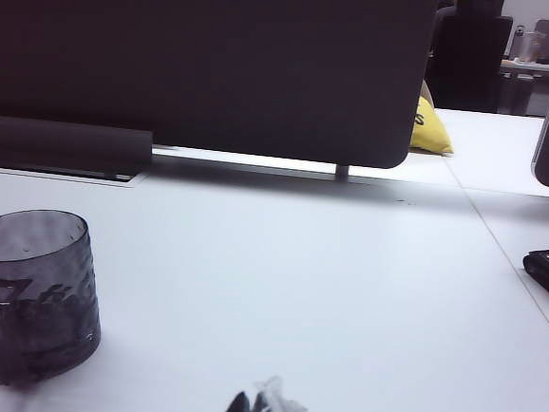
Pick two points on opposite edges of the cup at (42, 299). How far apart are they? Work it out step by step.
True size ≈ 12.2 cm
Edge pixels: (42, 210), (42, 380)
Size in pixels = 380 - 210 = 170 px
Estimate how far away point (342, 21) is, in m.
0.632
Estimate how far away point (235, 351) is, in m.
0.344
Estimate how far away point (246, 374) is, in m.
0.323
